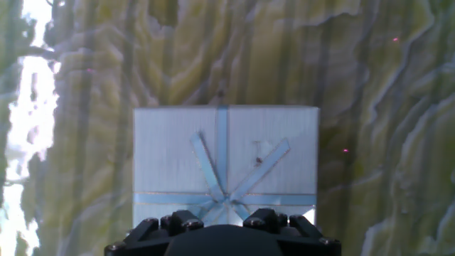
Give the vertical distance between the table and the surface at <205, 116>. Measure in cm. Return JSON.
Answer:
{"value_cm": 7.5}
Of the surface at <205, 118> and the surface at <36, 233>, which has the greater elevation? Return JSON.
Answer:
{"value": "surface at <205, 118>"}
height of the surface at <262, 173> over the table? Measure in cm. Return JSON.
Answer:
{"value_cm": 7.5}
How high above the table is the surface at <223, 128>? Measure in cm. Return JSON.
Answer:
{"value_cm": 7.5}
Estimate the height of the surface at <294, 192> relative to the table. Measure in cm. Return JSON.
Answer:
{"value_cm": 7.4}
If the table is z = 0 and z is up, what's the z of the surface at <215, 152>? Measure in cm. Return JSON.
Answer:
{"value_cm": 7.5}
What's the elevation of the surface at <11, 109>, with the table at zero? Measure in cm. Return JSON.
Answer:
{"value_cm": 0.0}
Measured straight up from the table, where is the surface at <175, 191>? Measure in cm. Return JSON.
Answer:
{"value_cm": 7.4}
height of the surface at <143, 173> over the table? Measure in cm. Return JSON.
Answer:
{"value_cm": 7.4}
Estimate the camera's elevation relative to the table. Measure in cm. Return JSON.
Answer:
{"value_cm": 32.9}
